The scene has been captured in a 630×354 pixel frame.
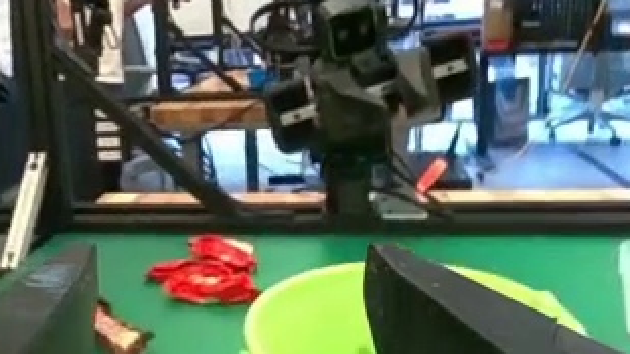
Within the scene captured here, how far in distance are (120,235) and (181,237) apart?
7.9 centimetres

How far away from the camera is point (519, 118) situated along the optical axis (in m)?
4.282

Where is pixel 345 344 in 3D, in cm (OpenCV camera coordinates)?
(1.5, 9.4, 38.2)

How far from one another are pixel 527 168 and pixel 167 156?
131.83 inches

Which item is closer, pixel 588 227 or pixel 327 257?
pixel 327 257

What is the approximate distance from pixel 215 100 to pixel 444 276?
2.139 meters

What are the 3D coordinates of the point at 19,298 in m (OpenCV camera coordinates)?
(-0.037, 0.015, 0.077)

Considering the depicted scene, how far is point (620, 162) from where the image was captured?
12.910 feet

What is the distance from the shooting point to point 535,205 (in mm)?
834

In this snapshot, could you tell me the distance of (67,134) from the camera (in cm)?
81.4

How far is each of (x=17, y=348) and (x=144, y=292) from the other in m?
0.573

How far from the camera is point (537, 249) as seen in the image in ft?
2.371

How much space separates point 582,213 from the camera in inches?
31.98

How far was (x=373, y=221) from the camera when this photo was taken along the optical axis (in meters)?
0.781

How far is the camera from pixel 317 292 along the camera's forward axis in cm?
37.0

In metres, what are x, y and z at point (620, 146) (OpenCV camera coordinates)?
(1.763, -0.183, 4.302)

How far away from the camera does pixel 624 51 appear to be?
166.08 inches

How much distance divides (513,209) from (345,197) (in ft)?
0.669

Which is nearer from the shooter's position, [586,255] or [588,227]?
[586,255]

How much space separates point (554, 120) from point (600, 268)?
3822mm
